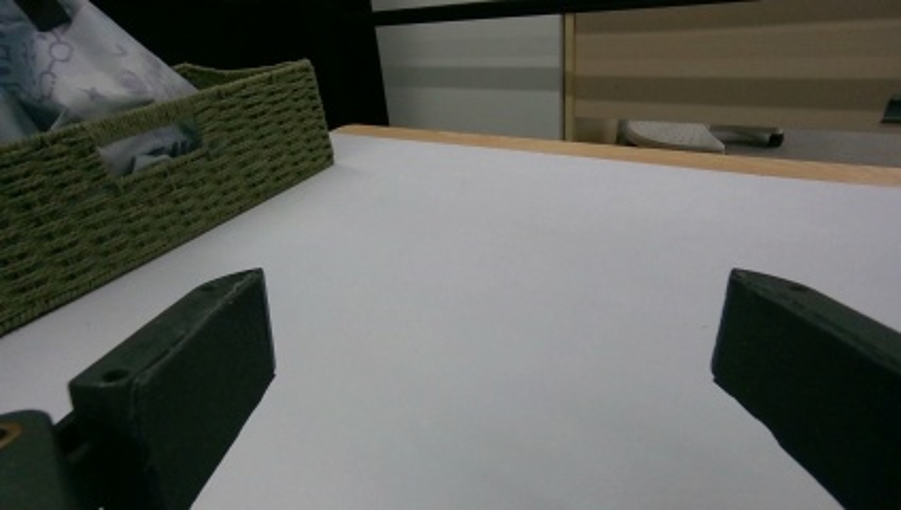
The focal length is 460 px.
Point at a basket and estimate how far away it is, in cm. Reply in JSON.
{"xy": [92, 222], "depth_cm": 35.7}
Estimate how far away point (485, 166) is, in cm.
49.0
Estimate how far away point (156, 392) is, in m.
0.061
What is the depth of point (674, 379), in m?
0.224
